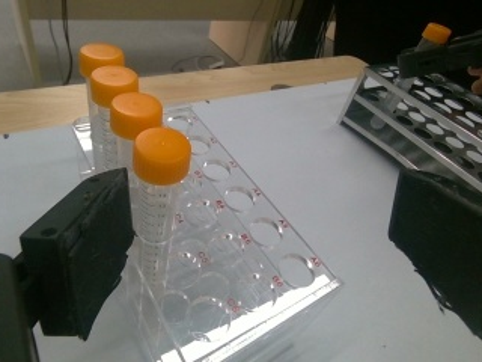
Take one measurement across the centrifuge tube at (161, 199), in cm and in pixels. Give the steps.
Real size ≈ 6.4 cm
Edge pixels: (161, 128), (161, 284)
Size in the image = 284 − 128 = 156 px
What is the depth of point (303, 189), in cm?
29.8
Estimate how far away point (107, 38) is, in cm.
198.8
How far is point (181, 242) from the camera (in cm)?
15.0
